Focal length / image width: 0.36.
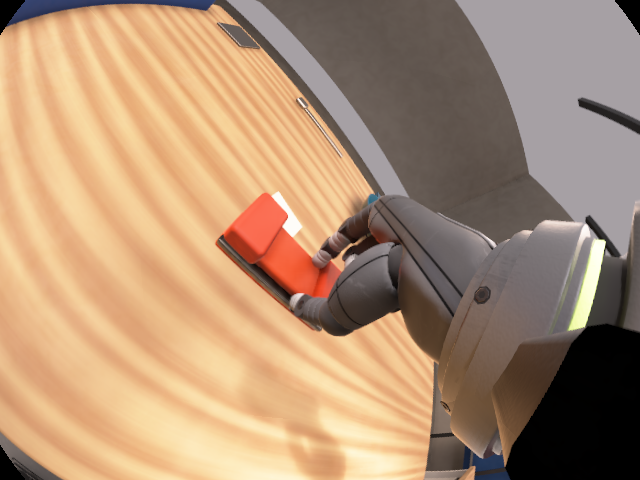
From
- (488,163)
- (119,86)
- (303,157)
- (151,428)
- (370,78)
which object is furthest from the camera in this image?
(488,163)

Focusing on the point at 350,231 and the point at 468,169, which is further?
the point at 468,169

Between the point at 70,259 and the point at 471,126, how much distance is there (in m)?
6.788

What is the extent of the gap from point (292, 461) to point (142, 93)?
50.7cm

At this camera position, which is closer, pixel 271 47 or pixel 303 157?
pixel 303 157

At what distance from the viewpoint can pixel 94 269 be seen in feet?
0.403

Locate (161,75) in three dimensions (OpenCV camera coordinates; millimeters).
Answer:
(-239, -248, 222)

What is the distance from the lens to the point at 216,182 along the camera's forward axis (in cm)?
26.4

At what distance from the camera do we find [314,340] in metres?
0.304

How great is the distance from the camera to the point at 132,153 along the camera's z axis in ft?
0.578

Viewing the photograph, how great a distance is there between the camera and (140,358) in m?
0.131

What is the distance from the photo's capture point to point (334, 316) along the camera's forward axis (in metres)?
0.090

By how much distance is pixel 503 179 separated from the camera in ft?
16.723

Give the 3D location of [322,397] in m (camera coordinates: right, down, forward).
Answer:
(0.004, 0.222, 0.270)

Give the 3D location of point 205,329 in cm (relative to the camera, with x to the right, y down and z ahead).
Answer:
(-11.1, 8.7, 19.2)

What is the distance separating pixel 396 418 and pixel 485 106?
6694 mm

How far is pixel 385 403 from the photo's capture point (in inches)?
15.14

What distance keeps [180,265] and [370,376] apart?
1.246 ft

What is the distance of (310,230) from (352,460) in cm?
41.3

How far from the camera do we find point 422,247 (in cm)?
6.5

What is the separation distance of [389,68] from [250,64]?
222.35 inches

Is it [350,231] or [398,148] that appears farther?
[398,148]

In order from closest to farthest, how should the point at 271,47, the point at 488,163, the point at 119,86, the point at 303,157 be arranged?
the point at 119,86, the point at 303,157, the point at 271,47, the point at 488,163
